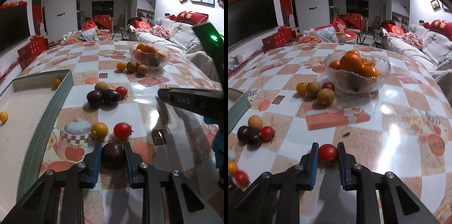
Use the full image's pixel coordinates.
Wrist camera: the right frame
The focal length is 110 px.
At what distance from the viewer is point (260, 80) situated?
0.785ft

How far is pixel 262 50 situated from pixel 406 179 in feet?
8.623

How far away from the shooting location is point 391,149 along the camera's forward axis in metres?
0.127

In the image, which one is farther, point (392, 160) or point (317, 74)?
point (317, 74)

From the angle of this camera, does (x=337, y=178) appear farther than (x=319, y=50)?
No

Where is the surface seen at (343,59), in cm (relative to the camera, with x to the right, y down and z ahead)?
(0.7, -8.9, 17.1)

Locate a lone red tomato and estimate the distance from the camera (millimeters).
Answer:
(328, 153), 106 millimeters

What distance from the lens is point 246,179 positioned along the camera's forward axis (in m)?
0.079

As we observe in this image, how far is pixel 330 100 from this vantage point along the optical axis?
0.545 ft

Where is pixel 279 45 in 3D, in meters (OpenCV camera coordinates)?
(-1.178, -1.414, 1.680)

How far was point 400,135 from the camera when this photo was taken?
14.1 cm

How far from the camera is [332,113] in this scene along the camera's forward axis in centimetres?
16.4

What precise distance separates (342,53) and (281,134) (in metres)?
0.205

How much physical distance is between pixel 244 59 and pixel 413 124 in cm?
252.1

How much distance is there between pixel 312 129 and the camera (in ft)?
0.474

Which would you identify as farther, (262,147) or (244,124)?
(244,124)

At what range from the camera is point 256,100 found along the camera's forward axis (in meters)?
0.186
